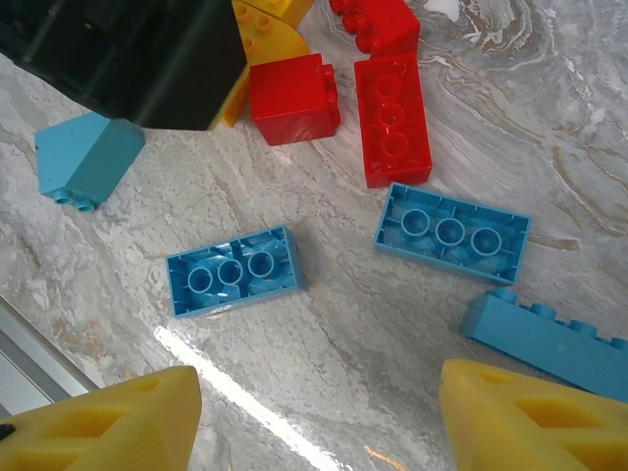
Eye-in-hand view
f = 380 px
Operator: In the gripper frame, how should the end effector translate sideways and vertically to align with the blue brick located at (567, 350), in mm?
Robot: 97 right, then 31 down
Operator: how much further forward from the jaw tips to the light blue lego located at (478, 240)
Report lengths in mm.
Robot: 88
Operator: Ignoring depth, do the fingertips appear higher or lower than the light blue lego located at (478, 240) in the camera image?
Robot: Lower
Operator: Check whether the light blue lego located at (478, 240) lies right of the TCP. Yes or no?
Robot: Yes
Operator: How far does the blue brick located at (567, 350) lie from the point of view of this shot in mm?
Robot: 148
